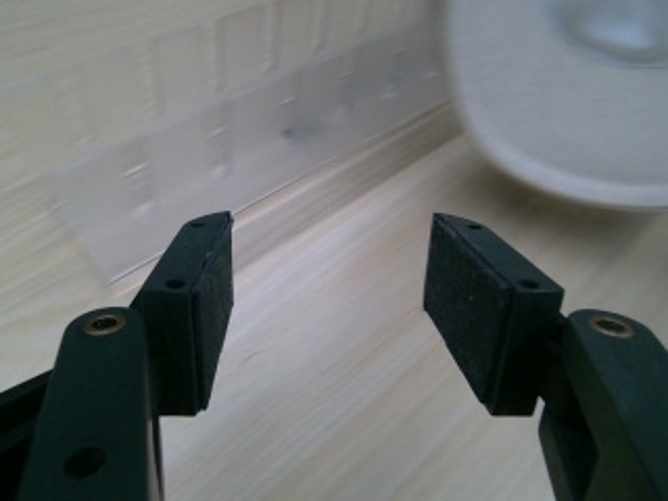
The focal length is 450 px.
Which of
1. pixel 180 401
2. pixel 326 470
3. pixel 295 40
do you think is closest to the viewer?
pixel 180 401

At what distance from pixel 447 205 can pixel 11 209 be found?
0.767 ft

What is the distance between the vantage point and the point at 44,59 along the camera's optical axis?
1.037 ft

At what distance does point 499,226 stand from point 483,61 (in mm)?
83

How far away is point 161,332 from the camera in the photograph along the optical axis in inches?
2.94

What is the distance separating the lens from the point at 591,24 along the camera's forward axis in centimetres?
22.3

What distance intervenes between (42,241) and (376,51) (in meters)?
0.195

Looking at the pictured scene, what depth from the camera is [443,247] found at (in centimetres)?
9.7

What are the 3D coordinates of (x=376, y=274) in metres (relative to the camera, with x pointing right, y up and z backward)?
(0.020, -0.012, -0.221)

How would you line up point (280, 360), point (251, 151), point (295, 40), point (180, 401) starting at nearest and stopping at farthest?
1. point (180, 401)
2. point (280, 360)
3. point (251, 151)
4. point (295, 40)

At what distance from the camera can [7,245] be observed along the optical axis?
0.211 metres

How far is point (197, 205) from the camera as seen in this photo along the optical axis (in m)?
0.209

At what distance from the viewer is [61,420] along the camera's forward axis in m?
0.051

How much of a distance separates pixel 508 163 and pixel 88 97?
0.207 meters

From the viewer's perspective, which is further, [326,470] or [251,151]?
[251,151]

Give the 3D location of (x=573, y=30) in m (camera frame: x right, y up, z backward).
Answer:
(0.114, 0.105, -0.224)

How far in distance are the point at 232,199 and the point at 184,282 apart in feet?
0.511

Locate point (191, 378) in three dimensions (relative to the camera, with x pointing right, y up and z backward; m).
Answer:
(-0.025, -0.022, -0.078)

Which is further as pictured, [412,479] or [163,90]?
[163,90]

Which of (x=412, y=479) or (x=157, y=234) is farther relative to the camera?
(x=157, y=234)

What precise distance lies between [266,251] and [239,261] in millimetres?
14

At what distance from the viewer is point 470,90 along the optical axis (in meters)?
0.216

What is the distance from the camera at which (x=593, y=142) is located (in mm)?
215
